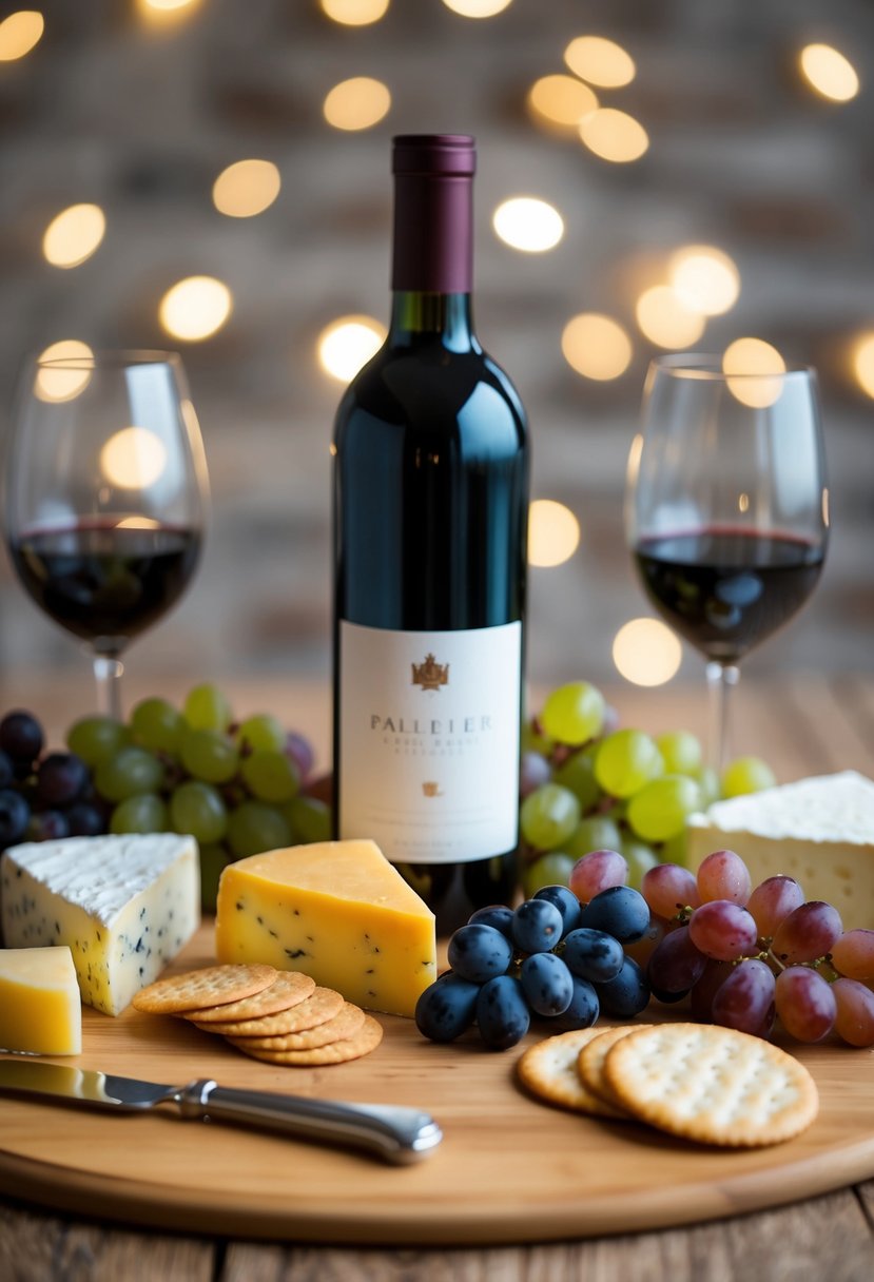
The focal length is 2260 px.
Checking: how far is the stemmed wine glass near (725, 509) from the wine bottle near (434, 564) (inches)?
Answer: 5.7 inches.
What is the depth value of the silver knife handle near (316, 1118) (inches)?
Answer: 25.8 inches.
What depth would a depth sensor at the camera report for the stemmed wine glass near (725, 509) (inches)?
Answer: 33.5 inches.
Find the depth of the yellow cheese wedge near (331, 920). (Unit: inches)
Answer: 29.3 inches.
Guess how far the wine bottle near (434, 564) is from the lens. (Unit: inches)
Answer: 29.9 inches.
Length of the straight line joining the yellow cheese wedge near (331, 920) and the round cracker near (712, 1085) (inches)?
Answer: 5.7 inches.
